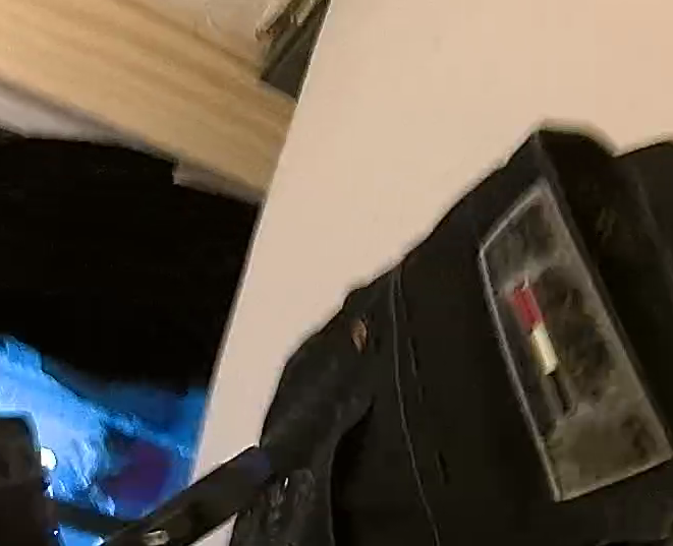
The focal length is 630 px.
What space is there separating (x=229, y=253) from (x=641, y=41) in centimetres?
111.9

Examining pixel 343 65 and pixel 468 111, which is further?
pixel 343 65

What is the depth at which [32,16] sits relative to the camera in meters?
1.677

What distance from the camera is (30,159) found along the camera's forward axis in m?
1.289

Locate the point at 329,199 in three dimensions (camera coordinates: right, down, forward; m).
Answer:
(-0.006, -0.060, 0.506)

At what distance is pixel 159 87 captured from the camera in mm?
1797

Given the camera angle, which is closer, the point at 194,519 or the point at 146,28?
the point at 194,519

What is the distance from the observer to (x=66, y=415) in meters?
2.443

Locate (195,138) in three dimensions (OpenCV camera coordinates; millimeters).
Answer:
(-412, -411, 1804)

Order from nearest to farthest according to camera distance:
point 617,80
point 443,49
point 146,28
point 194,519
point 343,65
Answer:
point 194,519
point 617,80
point 443,49
point 343,65
point 146,28

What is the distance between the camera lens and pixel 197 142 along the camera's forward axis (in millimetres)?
1804

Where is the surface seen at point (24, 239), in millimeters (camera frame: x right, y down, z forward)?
(-644, -99, 1193)

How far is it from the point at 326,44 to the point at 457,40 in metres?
0.494

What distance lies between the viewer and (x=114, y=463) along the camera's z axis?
245.8cm

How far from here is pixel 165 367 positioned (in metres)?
1.225

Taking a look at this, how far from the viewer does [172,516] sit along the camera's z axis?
0.488 ft

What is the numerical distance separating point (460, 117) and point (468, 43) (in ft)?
0.292

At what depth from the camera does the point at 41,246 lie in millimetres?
1193

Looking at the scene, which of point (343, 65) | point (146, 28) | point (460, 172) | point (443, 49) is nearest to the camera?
point (460, 172)

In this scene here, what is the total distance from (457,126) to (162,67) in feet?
5.525

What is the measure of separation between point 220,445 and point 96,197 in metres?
0.972

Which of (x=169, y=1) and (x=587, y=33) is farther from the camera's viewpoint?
(x=169, y=1)

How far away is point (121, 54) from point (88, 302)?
0.965 m
